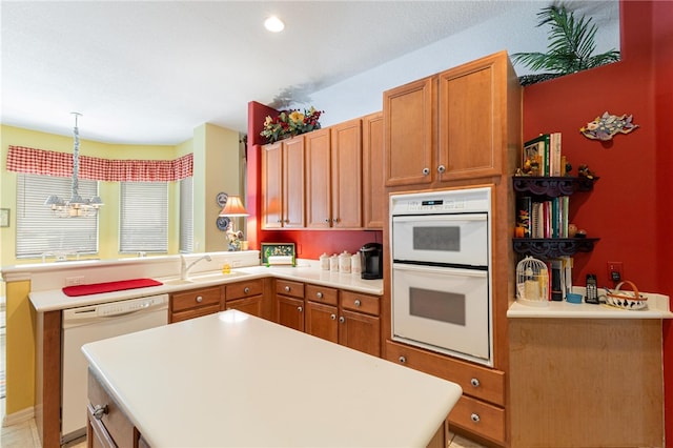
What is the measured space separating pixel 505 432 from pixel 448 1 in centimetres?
271

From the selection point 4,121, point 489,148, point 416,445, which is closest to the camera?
point 416,445

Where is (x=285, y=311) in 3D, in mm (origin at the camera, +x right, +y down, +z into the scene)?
(-486, 837, 2871)

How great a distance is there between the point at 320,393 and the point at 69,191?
596 centimetres

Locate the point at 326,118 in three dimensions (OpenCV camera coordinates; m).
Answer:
(-0.12, -1.26, 3.59)

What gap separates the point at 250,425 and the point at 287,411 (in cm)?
9

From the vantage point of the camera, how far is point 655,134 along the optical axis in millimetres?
1723

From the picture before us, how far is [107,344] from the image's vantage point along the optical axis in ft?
3.68

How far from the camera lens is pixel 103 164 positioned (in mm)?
5148

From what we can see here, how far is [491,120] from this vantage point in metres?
1.77

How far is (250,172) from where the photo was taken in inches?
143

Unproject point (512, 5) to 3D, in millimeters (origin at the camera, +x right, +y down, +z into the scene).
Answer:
(1193, -1478, 2039)

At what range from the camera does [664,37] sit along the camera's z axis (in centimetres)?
166

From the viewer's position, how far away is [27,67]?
9.16ft

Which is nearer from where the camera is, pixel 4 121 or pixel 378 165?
pixel 378 165

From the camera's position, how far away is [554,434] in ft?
5.65

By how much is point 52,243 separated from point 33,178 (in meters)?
1.01

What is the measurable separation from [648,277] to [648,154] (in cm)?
71

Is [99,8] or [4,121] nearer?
[99,8]

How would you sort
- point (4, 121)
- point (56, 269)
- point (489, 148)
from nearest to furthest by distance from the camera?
point (489, 148)
point (56, 269)
point (4, 121)

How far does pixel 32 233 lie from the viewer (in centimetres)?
447

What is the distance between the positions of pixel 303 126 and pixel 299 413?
3013 millimetres
